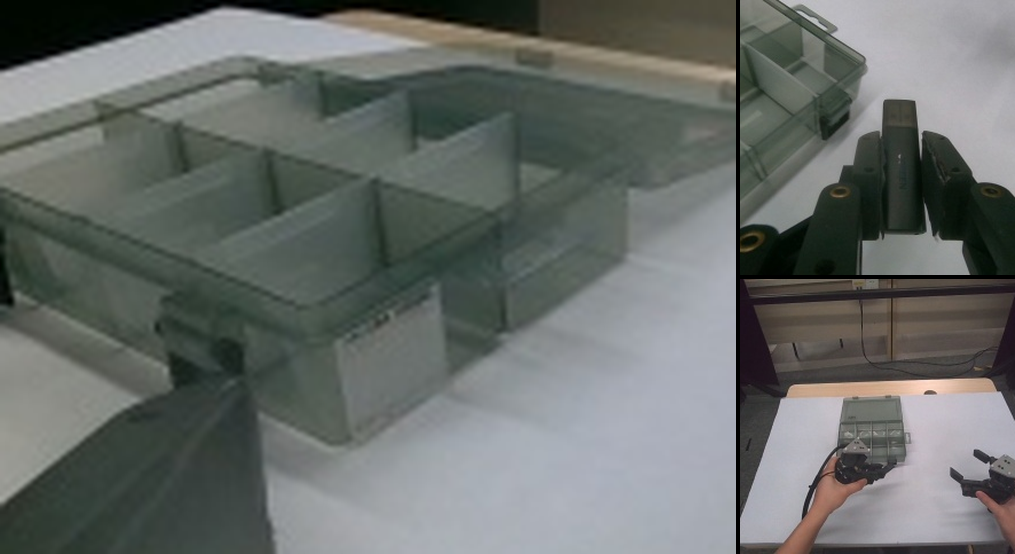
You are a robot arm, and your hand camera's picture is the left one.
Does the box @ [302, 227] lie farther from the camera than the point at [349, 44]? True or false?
false
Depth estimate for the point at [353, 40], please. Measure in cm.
From the viewpoint of this photo, the point at [353, 40] is 60.4 cm away.
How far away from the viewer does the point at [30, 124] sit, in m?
Looking through the camera, the point at [30, 124] is about 0.394 m away.
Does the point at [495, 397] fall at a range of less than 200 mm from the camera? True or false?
false
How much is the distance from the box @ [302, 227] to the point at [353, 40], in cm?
From the box @ [302, 227] to the point at [353, 40] it is 33.7 cm.
